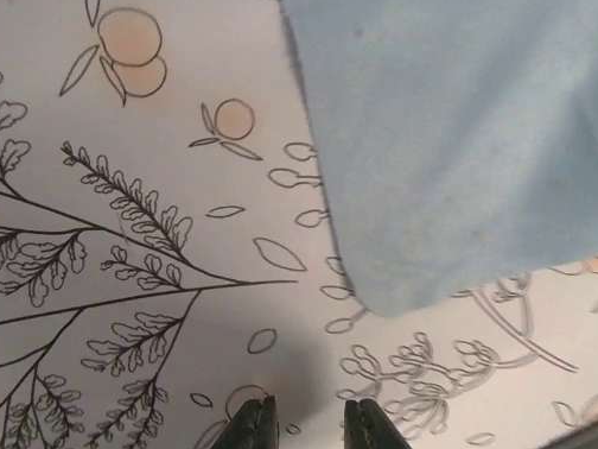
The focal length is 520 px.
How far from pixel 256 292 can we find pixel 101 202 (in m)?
0.032

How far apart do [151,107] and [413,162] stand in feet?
0.161

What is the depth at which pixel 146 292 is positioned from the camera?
3.58 inches

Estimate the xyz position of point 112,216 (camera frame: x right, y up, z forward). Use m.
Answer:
(-0.031, 0.001, 0.086)

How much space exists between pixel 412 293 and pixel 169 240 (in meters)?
0.050

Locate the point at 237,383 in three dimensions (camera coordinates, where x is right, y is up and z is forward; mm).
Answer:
(-12, -31, 99)

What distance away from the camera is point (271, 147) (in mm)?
91

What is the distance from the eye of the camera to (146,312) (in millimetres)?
92

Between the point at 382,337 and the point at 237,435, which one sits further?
the point at 382,337

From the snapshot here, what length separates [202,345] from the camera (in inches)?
3.77

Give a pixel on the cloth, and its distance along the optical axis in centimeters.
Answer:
[532, 99], 10.3 centimeters

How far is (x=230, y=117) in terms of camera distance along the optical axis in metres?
0.088

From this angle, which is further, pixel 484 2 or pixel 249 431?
pixel 484 2

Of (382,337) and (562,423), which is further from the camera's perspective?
(562,423)

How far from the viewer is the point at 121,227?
0.087m

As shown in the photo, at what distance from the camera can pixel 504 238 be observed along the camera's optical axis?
0.358ft

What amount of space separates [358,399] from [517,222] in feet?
0.166

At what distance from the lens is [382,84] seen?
0.094 metres
